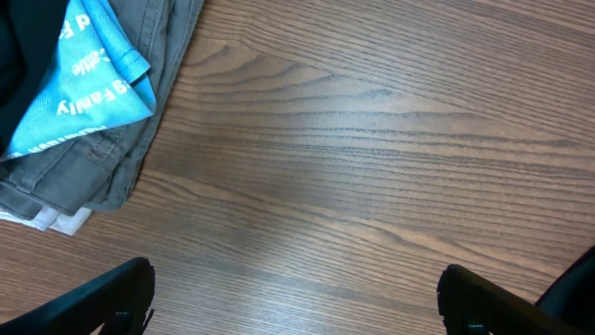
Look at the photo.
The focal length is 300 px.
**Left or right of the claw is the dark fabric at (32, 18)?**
left

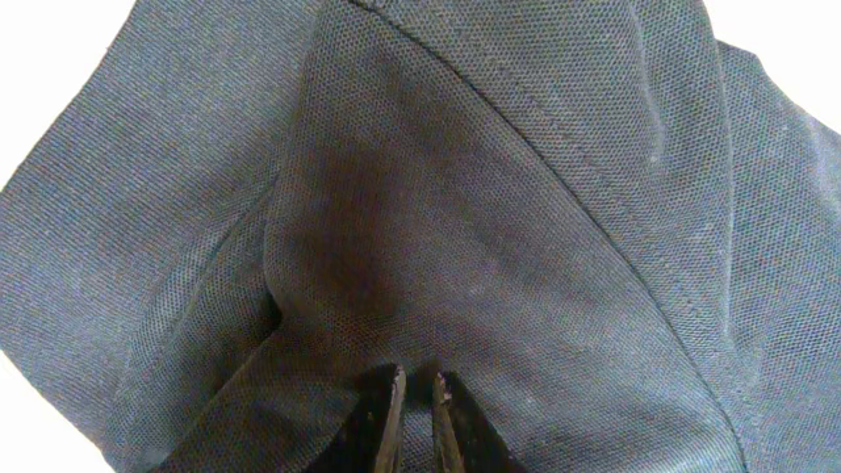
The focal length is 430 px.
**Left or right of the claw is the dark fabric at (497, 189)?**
right

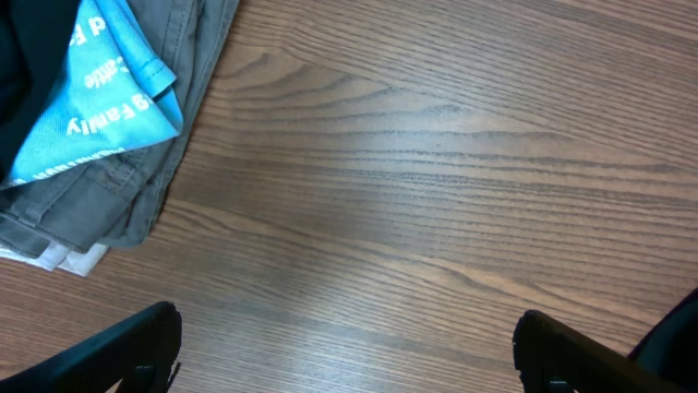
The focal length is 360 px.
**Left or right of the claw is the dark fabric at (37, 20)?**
left

